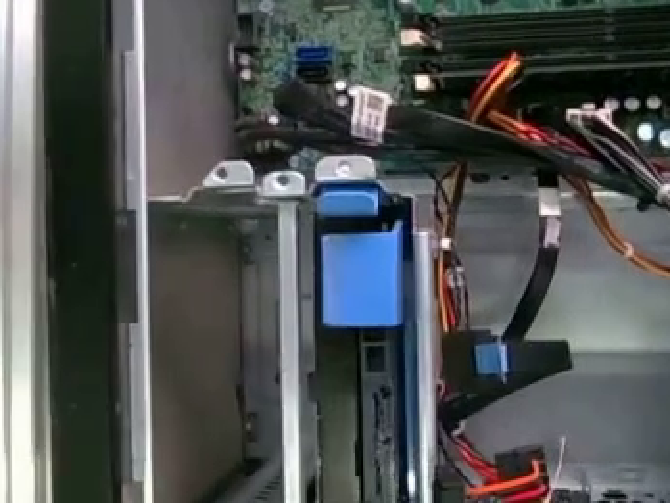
How much farther off is the disk located at (359, 346) than the blue plug located at (498, 359)?
Answer:
5.7 centimetres.
Pick the nearer of pixel (425, 135) and pixel (313, 27).
Answer:
Pixel (425, 135).
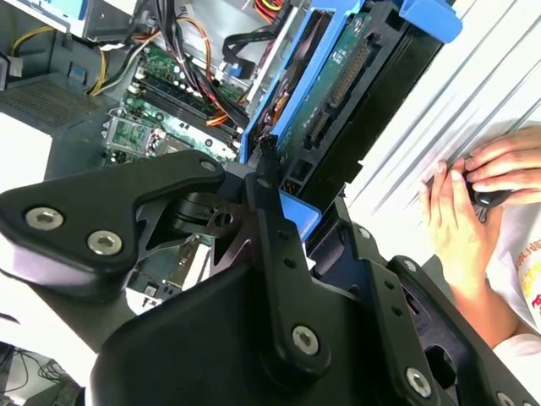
How much farther off is pixel (418, 151) than the disk located at (338, 101)?
Answer:
36.0 centimetres.
Pick the nearer of pixel (397, 41) and pixel (94, 271).
Answer:
Pixel (94, 271).
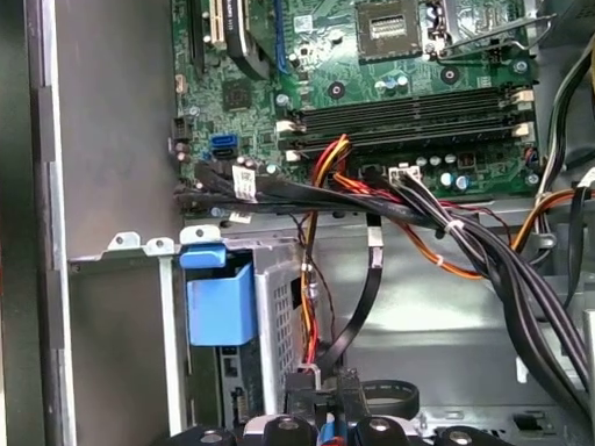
How much farther off is pixel (238, 296) than pixel (457, 438)?
Answer:
7.3 centimetres.
Pick the nearer of pixel (64, 7) and pixel (488, 119).
Answer:
Pixel (64, 7).
